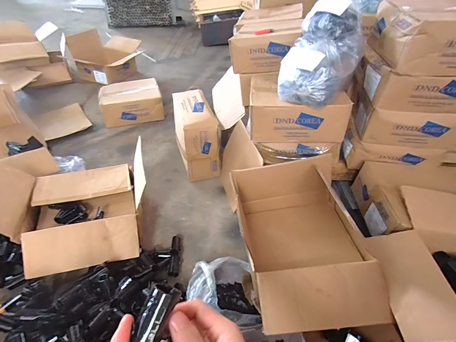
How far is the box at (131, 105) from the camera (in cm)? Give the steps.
Edge pixels: (99, 107), (162, 97)
Real span ≈ 37.2 cm
Span in the image = √((162 − 99)² + (107 − 97)²) = 64 px
Focal length ≈ 260 px
Depth = focal length × real span ÷ span in the image = 260 × 37.2 ÷ 64 = 151.1 cm
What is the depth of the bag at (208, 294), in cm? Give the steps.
Edge pixels: (195, 264), (261, 327)
Real span ≈ 25.1 cm
Span in the image = √((261 − 195)² + (327 − 264)²) = 91 px
Depth = focal length × real span ÷ span in the image = 260 × 25.1 ÷ 91 = 71.7 cm
